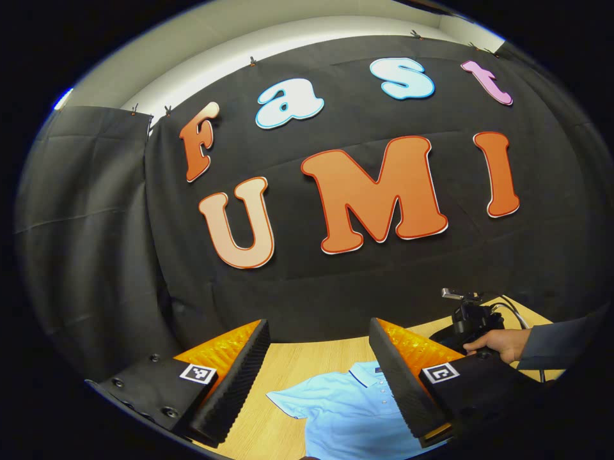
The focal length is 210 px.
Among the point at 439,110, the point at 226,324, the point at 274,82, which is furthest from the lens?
the point at 226,324

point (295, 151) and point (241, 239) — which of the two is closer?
point (295, 151)

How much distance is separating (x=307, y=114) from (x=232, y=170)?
0.324 meters

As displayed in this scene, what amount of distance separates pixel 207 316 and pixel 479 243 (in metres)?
1.100

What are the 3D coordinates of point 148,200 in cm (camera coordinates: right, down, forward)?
(-79.8, -17.3, 78.7)

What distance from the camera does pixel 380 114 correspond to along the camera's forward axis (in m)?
0.481

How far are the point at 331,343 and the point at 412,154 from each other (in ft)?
2.464

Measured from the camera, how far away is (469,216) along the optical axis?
1.475 feet

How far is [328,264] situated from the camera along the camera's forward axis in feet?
1.941

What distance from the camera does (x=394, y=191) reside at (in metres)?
0.505

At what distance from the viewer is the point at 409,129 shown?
46.4 centimetres

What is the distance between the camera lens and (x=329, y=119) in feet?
1.730

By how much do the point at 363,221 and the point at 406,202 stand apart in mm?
134

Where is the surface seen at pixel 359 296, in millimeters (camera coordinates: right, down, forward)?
(161, 236, 591)

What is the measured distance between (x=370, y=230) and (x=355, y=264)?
4.69 inches

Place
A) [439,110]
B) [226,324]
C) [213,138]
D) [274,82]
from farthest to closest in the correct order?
[226,324], [213,138], [274,82], [439,110]

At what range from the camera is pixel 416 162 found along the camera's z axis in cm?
47.4

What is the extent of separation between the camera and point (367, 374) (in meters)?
0.410

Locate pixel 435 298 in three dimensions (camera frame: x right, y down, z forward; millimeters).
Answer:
(416, 254, 537)

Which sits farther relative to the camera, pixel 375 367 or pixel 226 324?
pixel 226 324

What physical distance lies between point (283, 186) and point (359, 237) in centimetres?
27.7

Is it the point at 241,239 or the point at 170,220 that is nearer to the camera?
the point at 241,239

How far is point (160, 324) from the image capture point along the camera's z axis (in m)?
0.664
